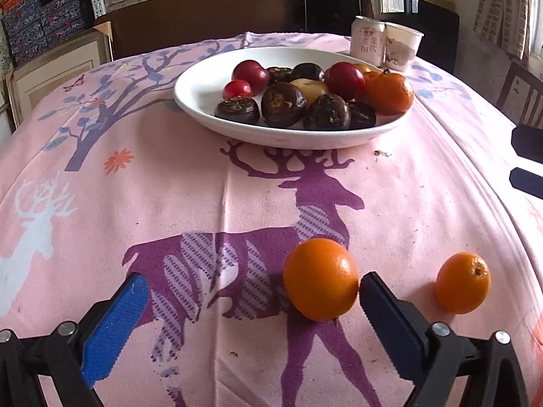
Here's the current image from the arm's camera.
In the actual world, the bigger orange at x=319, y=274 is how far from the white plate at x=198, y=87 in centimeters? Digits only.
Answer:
24.9
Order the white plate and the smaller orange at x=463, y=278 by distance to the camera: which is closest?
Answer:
smaller orange
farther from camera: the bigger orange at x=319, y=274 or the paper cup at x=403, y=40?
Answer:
paper cup
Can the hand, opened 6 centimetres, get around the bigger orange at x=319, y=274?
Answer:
Yes.
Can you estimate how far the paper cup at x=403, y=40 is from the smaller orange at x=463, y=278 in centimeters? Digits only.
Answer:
41.8
